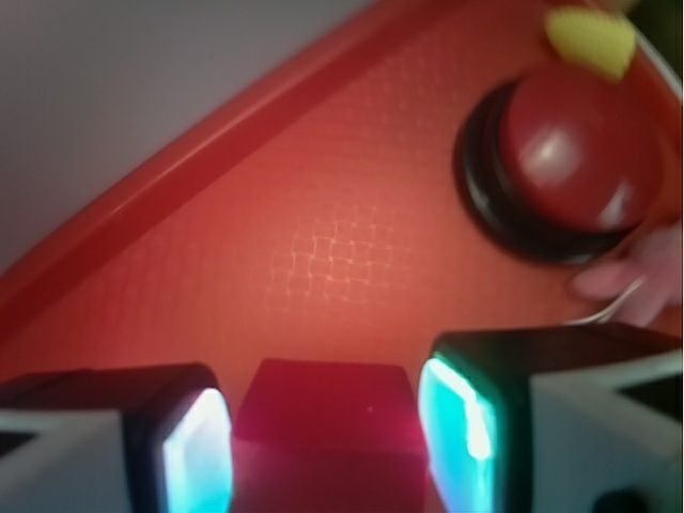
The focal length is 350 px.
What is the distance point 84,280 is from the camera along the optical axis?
0.155 m

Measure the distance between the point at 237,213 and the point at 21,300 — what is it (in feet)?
0.346

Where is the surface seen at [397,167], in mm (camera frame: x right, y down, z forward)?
(33, -44, 162)

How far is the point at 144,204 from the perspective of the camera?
0.491ft

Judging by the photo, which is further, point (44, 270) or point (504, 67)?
point (504, 67)

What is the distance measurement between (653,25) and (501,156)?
0.593ft

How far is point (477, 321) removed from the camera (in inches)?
6.03

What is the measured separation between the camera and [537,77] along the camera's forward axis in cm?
13.1

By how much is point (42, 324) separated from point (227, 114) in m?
0.127

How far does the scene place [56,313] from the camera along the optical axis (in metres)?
0.153

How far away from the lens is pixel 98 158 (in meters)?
0.134

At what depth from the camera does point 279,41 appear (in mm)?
146

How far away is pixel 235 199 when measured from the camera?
0.160m

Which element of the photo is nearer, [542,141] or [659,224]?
[542,141]

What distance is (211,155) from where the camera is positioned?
0.502 feet

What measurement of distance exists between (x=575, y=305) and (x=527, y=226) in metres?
0.050

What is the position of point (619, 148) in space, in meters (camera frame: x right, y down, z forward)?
(0.114, -0.044, 0.127)

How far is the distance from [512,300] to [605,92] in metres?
0.094

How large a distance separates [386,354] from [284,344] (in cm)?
4.4

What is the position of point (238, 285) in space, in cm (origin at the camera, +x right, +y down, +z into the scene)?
(-3.8, 1.1, 15.5)
